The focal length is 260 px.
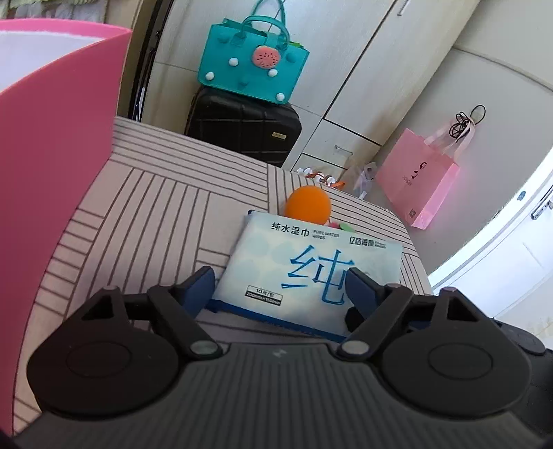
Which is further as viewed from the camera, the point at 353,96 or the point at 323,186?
the point at 353,96

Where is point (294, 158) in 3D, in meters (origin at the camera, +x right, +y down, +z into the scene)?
(0.072, -0.242, 1.126)

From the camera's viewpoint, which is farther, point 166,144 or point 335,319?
point 166,144

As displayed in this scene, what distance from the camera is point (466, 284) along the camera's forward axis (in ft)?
2.46

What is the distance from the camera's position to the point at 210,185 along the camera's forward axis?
0.22 m

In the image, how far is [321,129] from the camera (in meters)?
1.03

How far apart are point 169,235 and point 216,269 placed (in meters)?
0.04

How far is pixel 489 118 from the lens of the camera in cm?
60.2

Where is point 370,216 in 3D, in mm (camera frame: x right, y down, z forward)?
(118, 5, 316)

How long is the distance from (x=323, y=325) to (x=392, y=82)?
3.454 feet

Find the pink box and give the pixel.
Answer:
(52, 145)

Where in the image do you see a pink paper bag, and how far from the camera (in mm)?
[418, 178], 785 mm

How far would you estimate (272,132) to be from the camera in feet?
2.53

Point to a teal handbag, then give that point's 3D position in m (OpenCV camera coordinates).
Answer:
(252,73), at (-0.074, -0.404, 0.667)

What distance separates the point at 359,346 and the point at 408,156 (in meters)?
0.95

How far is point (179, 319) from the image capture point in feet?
0.24

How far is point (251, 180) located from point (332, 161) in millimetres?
970

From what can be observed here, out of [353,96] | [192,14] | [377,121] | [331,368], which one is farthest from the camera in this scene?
[377,121]

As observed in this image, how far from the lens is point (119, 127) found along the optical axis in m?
0.21

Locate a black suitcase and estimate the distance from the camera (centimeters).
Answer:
(242, 126), 73.6 centimeters

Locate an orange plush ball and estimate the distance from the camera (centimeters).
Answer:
(308, 206), 21.4 centimeters

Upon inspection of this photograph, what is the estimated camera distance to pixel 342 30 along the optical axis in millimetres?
727
